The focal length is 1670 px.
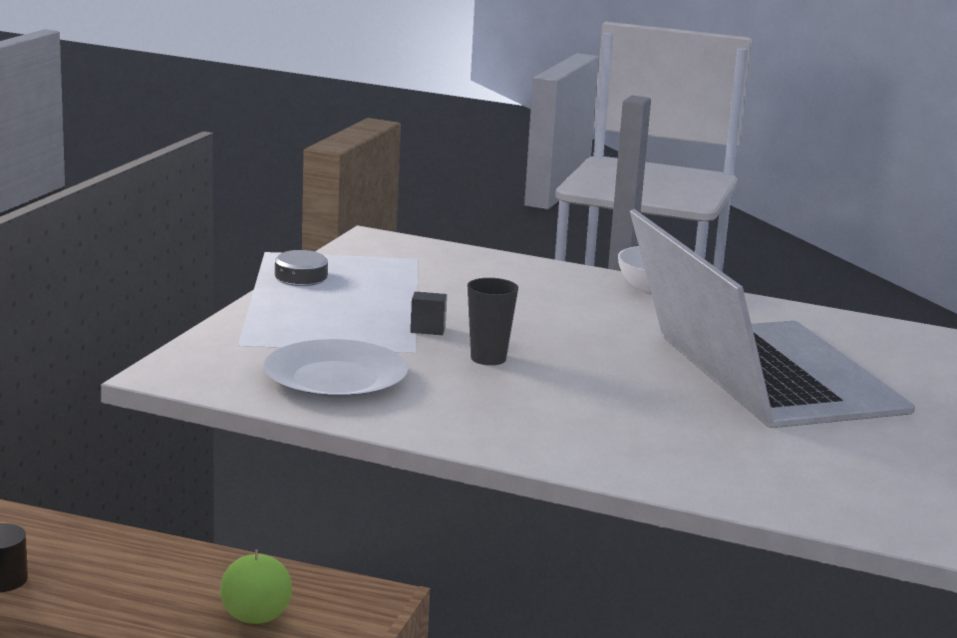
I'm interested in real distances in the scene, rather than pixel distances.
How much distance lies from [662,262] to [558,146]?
11.553 feet

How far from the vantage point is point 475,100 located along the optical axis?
24.280 ft

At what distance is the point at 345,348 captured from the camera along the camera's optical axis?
2384 mm

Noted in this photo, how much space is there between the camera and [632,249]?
277.3 cm

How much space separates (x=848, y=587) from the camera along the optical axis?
11.396ft

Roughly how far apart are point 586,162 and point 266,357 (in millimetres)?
2561

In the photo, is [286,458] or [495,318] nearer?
[495,318]

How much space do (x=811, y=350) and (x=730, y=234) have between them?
3.289 metres

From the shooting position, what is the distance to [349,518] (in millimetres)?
3638

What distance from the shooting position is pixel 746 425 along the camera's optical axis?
7.358ft

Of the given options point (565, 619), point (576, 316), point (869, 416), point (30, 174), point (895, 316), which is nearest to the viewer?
point (869, 416)

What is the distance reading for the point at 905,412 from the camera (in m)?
2.302

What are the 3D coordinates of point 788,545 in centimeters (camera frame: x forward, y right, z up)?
(196.1, 36.4, -26.7)

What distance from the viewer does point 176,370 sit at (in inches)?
91.03

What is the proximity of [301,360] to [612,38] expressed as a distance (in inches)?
101.35

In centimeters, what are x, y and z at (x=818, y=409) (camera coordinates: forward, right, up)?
(227.7, 46.5, -12.3)

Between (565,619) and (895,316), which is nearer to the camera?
(565,619)
